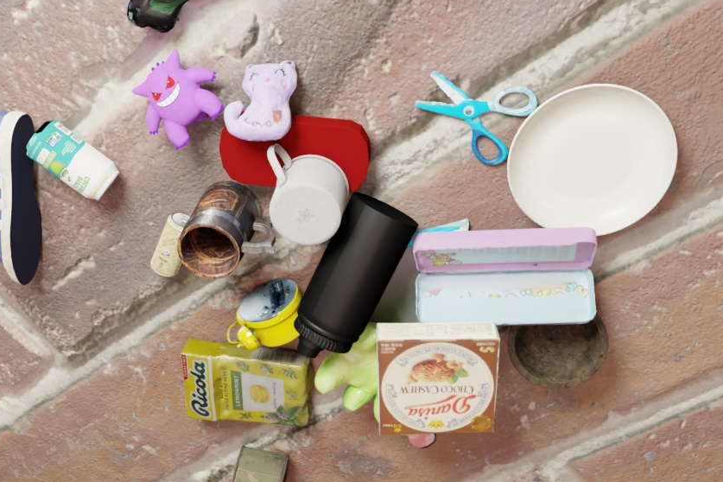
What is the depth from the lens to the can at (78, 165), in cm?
95.5
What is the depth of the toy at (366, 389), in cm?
105.1
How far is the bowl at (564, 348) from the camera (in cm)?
100.6
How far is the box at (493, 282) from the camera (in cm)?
93.4
